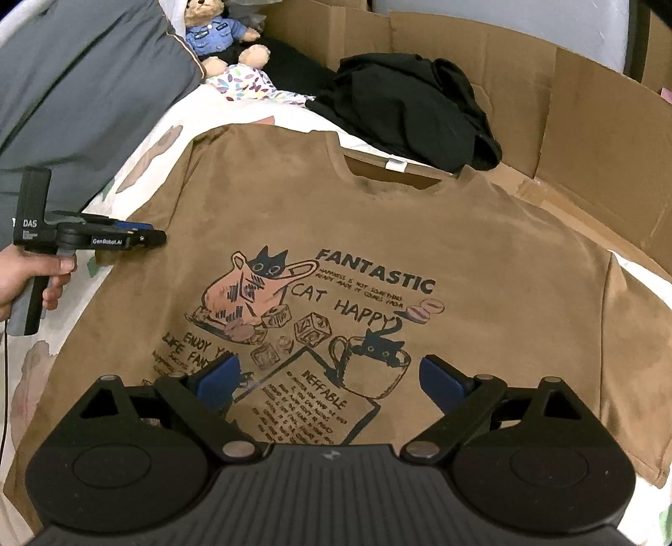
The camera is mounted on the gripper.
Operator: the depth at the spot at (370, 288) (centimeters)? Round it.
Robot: The spot at (370, 288) sits about 28 cm away.
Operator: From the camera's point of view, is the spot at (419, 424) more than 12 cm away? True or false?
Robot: true
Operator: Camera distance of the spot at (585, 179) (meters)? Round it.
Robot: 0.32 m or so.
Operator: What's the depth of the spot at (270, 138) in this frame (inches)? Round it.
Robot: Close to 16 in.
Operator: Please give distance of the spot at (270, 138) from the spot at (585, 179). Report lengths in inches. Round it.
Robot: ~18 in
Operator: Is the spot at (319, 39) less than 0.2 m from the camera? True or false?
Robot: false
